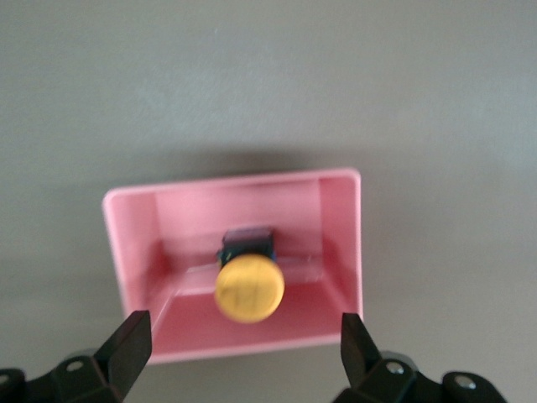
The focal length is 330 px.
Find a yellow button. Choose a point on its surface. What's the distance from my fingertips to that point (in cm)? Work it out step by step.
Where the fingertips would meet: at (249, 321), depth ≈ 16.4 cm
Yellow button: at (250, 285), depth ≈ 18.2 cm
Forward = object depth - fingertip depth = 18.2 - 16.4 = 1.8 cm
Right of the fingertips ≈ -0.1 cm
Down from the fingertips ≈ -1.4 cm
Distance = √(forward² + right² + down²) = √(1.8² + (-0.1)² + (-1.4)²) = 2.3 cm
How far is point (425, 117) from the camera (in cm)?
25.4
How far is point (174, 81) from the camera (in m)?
0.233
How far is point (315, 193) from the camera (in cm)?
25.7
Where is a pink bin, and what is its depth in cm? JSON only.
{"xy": [166, 228], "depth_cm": 25.1}
